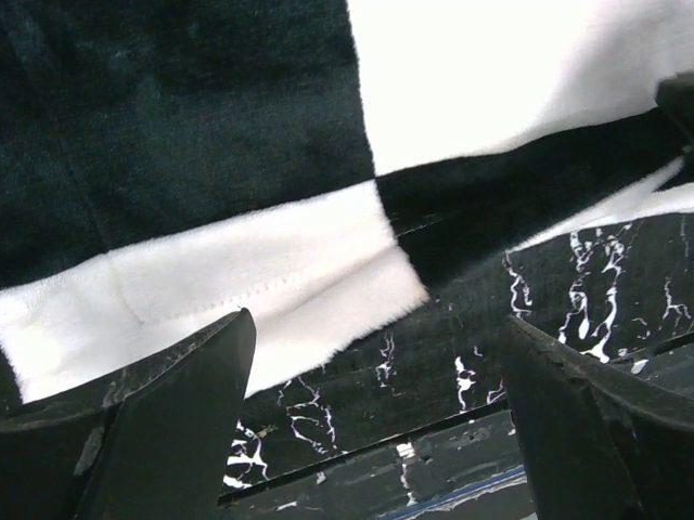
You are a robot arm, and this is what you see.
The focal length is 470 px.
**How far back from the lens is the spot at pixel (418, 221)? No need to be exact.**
around 0.19 metres

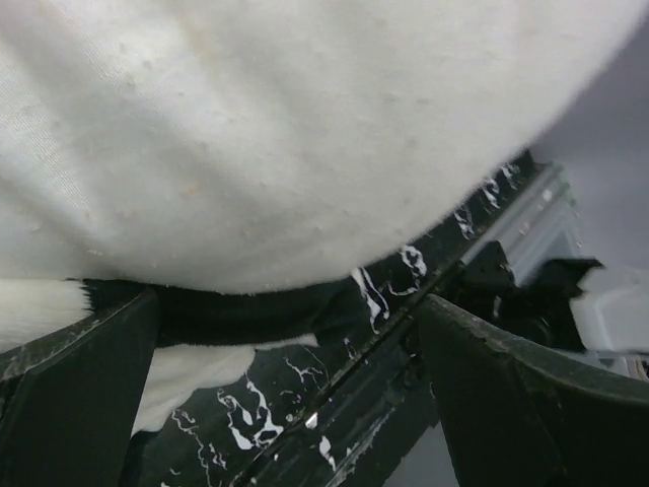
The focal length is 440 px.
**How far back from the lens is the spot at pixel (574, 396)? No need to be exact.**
around 0.07 metres

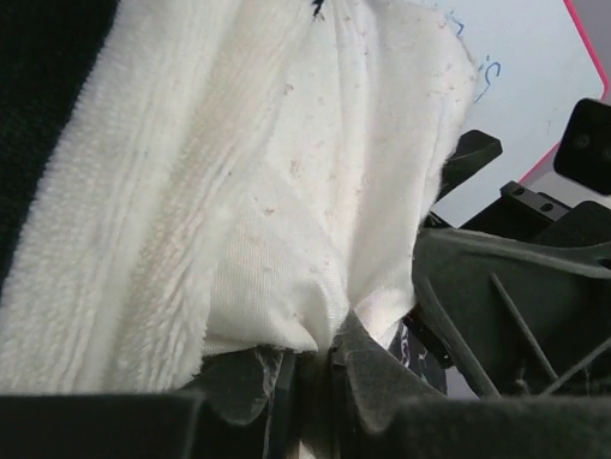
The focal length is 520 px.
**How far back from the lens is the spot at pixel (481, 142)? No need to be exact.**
around 0.28 metres

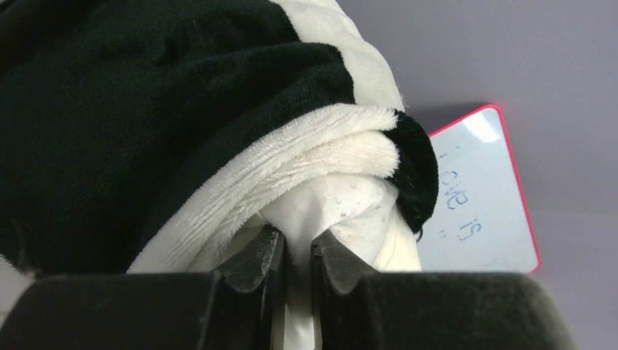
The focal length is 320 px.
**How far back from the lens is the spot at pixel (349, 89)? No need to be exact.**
around 0.13 metres

